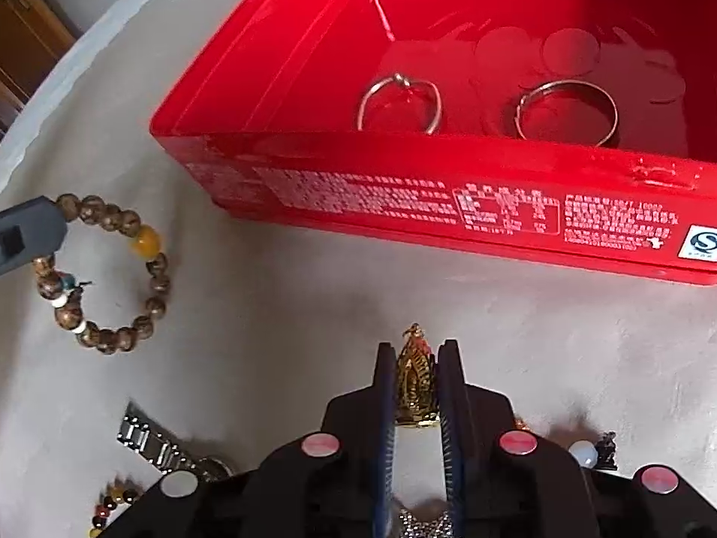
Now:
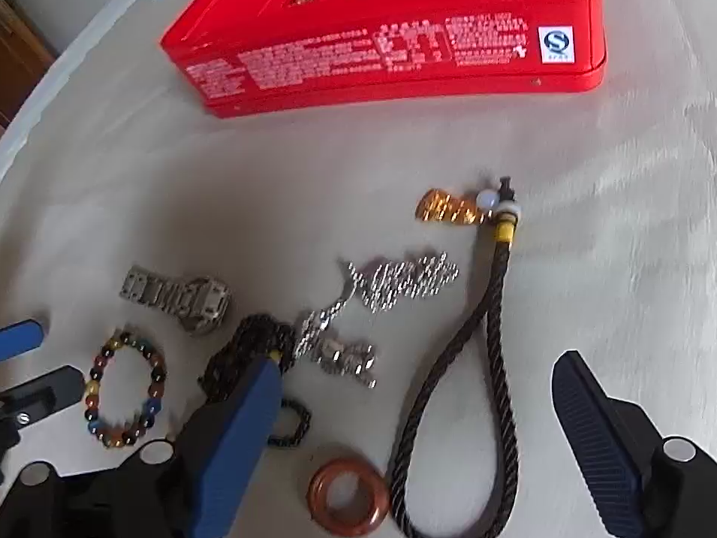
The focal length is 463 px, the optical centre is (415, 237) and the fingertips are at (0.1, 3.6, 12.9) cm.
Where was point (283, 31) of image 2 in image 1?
[323, 153]
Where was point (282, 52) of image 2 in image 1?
[315, 179]
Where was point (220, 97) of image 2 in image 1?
[230, 199]
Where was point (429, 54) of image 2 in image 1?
[528, 223]
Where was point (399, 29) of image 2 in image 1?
[494, 192]
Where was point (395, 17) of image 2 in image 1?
[492, 179]
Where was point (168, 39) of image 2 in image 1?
[159, 121]
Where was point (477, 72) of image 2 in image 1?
[588, 251]
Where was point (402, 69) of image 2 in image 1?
[485, 230]
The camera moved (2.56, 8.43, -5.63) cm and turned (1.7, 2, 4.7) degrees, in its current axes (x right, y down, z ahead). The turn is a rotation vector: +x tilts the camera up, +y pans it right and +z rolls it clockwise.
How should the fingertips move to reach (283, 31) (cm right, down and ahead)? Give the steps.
Match in image 1: (323, 153)
Lens distortion: too large to triangulate
Estimated depth: about 20.8 cm
Right of the camera: about -6.6 cm
Down from the camera: about -10.3 cm
From the fingertips = (right, down, depth) - fingertips = (-6.6, -10.3, 20.8) - (0.1, 3.6, 12.9) = (-6.7, -13.9, 7.9) cm
Is that point where the fingertips would close? no
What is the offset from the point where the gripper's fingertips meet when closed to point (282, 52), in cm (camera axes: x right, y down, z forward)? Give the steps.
Match in image 1: (315, 179)
Lens distortion: too large to triangulate
Estimated depth: about 22.2 cm
Right of the camera: about -7.0 cm
Down from the camera: about -9.7 cm
From the fingertips = (right, down, depth) - fingertips = (-7.0, -9.7, 22.2) - (0.1, 3.6, 12.9) = (-7.1, -13.3, 9.3) cm
Is that point where the fingertips would close? no
